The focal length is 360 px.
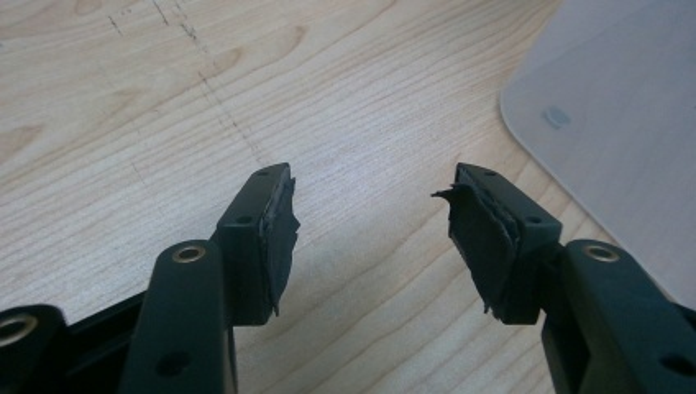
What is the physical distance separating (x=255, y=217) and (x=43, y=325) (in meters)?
0.040

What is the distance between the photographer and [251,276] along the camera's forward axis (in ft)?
0.258

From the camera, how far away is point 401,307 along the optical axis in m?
0.119

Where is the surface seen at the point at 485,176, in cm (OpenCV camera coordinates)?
(3.8, -0.5, 9.7)

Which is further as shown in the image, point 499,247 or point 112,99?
point 112,99

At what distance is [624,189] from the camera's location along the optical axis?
15.0 cm

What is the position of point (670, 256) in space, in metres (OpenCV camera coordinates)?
(0.129, 0.024, 0.141)

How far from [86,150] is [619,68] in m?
0.223

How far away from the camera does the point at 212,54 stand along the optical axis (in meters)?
0.158

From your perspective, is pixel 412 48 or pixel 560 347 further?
pixel 412 48

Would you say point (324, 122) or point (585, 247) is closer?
point (585, 247)

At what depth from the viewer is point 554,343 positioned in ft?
0.228

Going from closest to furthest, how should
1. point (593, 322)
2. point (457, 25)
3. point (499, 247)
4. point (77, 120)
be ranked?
1. point (593, 322)
2. point (499, 247)
3. point (77, 120)
4. point (457, 25)

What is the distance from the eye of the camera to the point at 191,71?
0.152m

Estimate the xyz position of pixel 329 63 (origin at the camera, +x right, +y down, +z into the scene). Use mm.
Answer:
(-8, -62, 164)

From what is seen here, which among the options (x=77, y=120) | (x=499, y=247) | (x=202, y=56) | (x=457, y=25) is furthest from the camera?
(x=457, y=25)

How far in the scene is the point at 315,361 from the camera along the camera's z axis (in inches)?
4.30

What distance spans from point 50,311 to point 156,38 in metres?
0.137

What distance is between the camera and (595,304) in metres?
0.058

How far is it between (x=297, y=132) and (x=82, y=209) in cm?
8.1

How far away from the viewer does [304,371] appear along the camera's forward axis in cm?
10.8

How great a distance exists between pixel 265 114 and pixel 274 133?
0.035ft

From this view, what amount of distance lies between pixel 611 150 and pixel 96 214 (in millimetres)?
201
